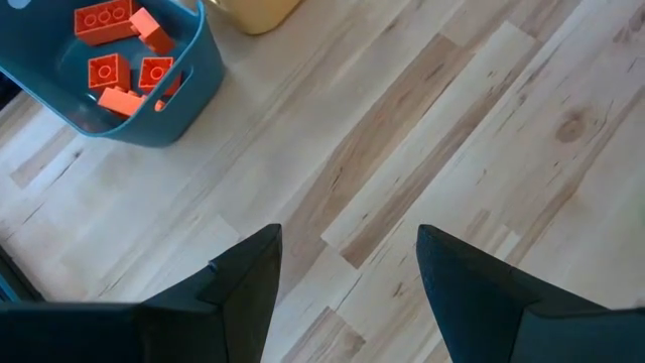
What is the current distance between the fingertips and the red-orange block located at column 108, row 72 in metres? 0.353
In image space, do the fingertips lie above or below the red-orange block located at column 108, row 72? Below
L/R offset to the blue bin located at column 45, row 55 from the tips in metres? left 0.313
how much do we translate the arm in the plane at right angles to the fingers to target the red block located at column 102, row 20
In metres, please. left 0.250, up 0.102
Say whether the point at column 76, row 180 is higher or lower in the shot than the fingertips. Higher
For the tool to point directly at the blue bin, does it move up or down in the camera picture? up
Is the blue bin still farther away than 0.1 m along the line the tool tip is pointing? Yes
